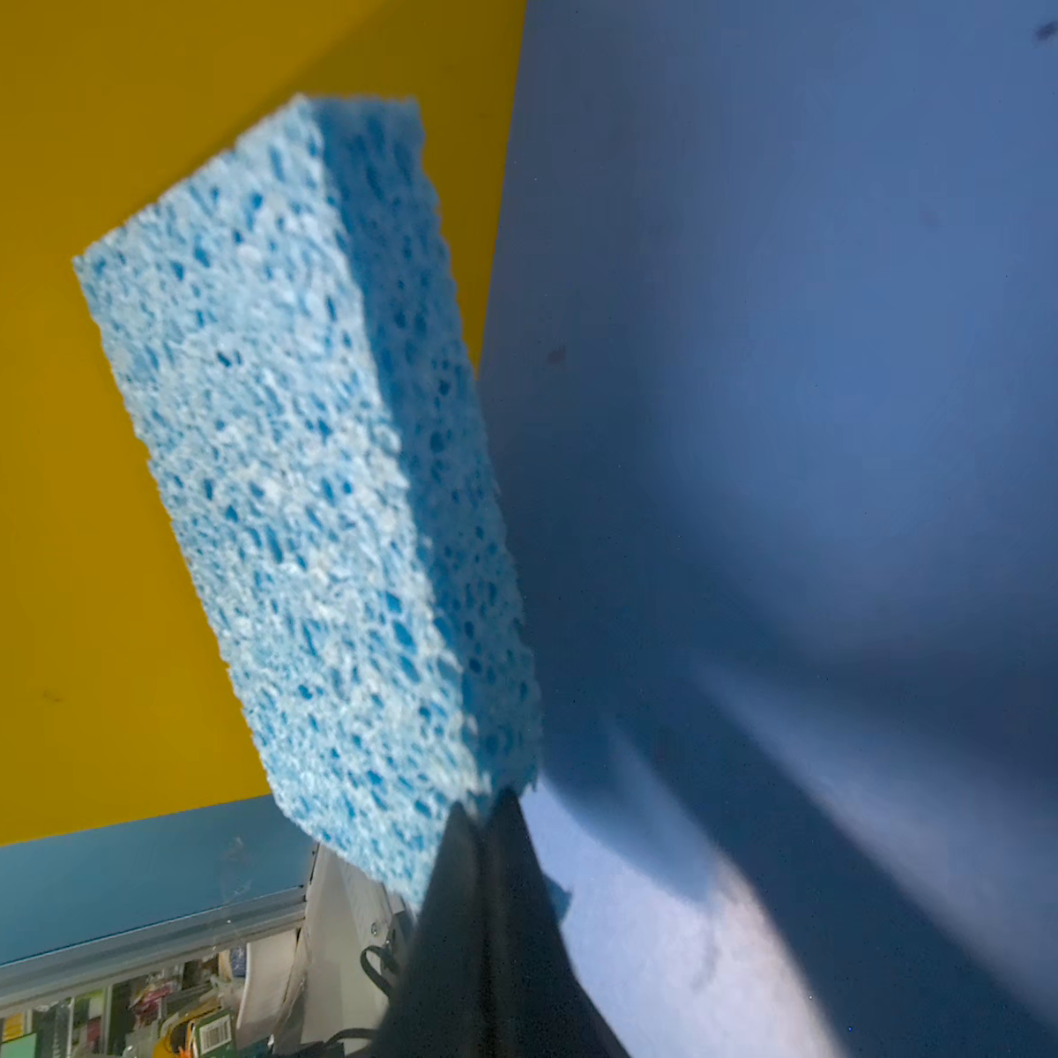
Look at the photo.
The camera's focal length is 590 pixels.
Q1. how far away is the light blue sponge at column 298, row 477 from the camera in this shot
Tell me briefly.
A1. Around 90 mm.

Q2. What's the physical length of the light blue sponge at column 298, row 477? Tell me briefly.
A2. About 117 mm.

